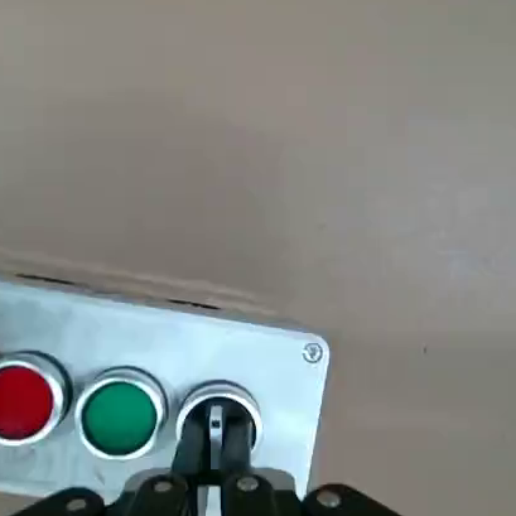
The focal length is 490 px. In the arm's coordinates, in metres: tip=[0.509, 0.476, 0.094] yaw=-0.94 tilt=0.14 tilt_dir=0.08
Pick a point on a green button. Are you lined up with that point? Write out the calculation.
Green button: pixel (117, 418)
Where the gripper would land: (218, 382)
Error right in the image ≈ -0.033 m
Error up in the image ≈ 0.008 m (measured in the arm's xy plane; from this camera angle, the point appears below the landing spot)
Image right, in the arm's axes = (cos(yaw), sin(yaw)) = (cos(-0.94), sin(-0.94)) = (0.590, -0.808)
Image up, in the arm's axes = (-sin(yaw), cos(yaw)) = (0.808, 0.590)
Move = error right × image right + error up × image up = -0.033 × (0.590, -0.808) + 0.008 × (0.808, 0.590) = (-0.013, 0.031) m
New position = tip + move = (0.509, 0.476) + (-0.013, 0.031) = (0.496, 0.507) m
Distance to move = √((-0.013)² + 0.031²) = 0.034 m
Lined up (within 0.02 m)? 0.034 ≥ 0.02, so no
